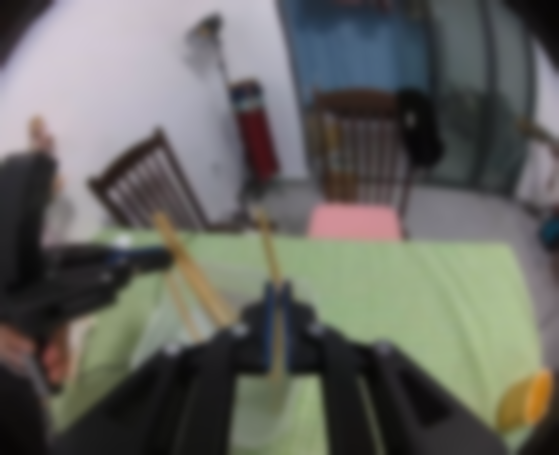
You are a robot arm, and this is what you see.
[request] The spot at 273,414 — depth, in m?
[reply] The scene depth at the spot at 273,414 is 0.215 meters.
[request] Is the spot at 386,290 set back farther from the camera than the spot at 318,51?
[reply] no
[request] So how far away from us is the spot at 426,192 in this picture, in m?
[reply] The z-distance from the camera to the spot at 426,192 is 1.534 meters.
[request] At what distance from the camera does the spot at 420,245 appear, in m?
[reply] From the lens, the spot at 420,245 is about 0.362 meters away.
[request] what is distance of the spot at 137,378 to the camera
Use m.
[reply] The spot at 137,378 is at a depth of 0.048 meters.
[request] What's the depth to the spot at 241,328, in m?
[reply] The scene depth at the spot at 241,328 is 0.080 meters.
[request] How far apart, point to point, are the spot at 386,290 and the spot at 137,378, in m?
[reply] Going straight from the spot at 386,290 to the spot at 137,378 covers 0.360 meters.
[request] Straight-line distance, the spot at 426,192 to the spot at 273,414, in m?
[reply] The vector from the spot at 426,192 to the spot at 273,414 has a length of 1.945 meters.
